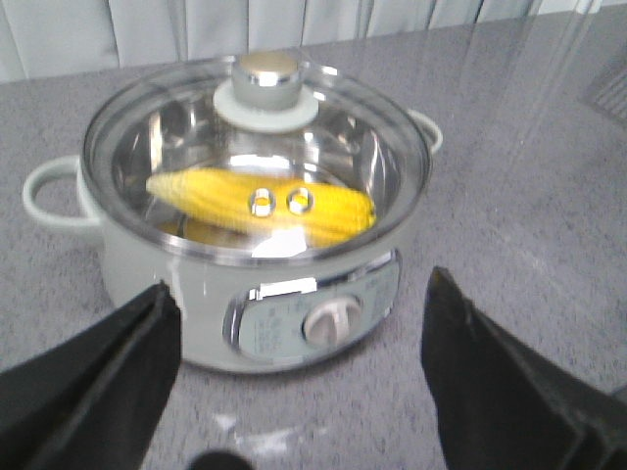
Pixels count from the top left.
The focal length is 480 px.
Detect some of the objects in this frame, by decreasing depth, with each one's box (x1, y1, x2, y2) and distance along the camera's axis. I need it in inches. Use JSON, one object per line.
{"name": "yellow corn cob", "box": [146, 168, 375, 248], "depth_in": 13.8}
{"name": "glass pot lid", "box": [82, 53, 430, 265], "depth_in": 12.0}
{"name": "white electric pot", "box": [23, 53, 442, 373], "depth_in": 10.6}

